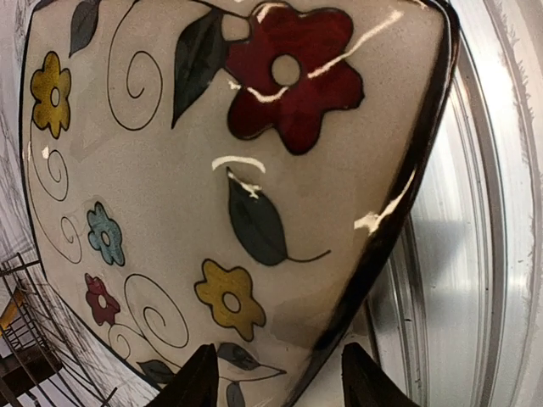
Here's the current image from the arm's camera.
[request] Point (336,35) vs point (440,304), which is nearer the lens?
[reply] point (336,35)
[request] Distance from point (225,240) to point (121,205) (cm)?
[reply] 5.8 centimetres
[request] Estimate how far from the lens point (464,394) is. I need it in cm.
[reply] 8.8 centimetres
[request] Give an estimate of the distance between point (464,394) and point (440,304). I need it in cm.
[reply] 5.4 centimetres
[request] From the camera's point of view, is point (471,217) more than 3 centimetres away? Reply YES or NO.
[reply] YES
